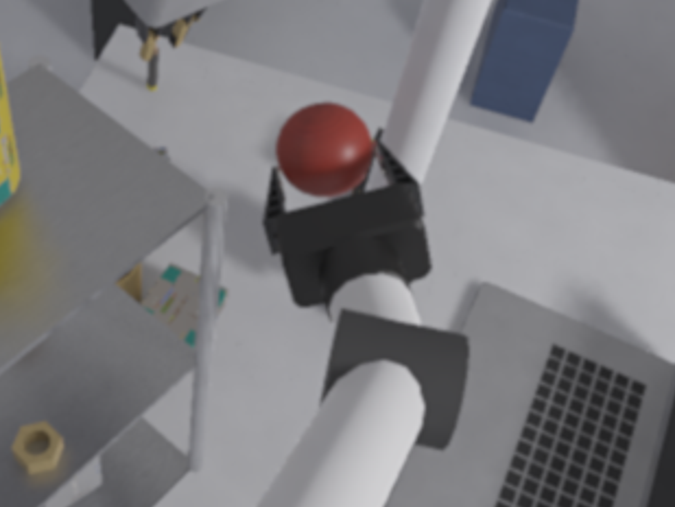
Q1. Looking at this photo, what's the depth of pixel x=407, y=324 (centimetres)? Digits only.
A1. 62.2

Q2. Pixel x=496, y=368: less than 46 cm from camera? True or false?
A2. false

Q3. the depth at the nut at x=33, y=435 (centimetres)? Digits only.
A3. 75.2

Q4. In terms of distance from the camera, does pixel x=634, y=494 exceed pixel x=547, y=283? True or false?
A4. false

Q5. I need to know: is pixel x=405, y=376 nearer the camera than pixel x=315, y=392 is? True or false?
A5. true

Q6. Compute the depth of the laptop at x=643, y=488 in camera coordinates. Measure in centimetres. Digits only.
A6. 104.5

Q7. How far off is pixel x=512, y=344 from whoever took this picture (centimetres)? Digits only.
A7. 112.7

